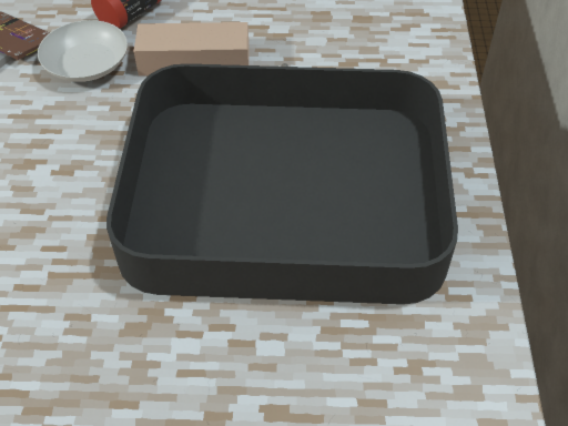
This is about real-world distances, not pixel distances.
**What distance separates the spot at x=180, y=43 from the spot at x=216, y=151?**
16.8cm

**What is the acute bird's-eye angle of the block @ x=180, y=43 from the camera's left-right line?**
1 deg

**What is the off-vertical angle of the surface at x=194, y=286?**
0 deg

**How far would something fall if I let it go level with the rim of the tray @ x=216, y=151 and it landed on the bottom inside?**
6.2cm

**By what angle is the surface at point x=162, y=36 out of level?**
0 deg

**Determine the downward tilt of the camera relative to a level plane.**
52 deg

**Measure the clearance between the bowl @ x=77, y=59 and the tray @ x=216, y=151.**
8.2cm

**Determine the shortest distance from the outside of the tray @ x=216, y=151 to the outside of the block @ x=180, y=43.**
5.5cm

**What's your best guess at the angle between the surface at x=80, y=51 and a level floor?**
0 deg

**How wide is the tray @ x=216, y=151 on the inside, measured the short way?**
28.0cm

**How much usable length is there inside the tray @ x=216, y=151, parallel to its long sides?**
34.8cm

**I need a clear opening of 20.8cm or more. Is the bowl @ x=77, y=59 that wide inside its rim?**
nope

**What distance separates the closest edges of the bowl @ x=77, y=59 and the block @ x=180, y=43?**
1.3cm

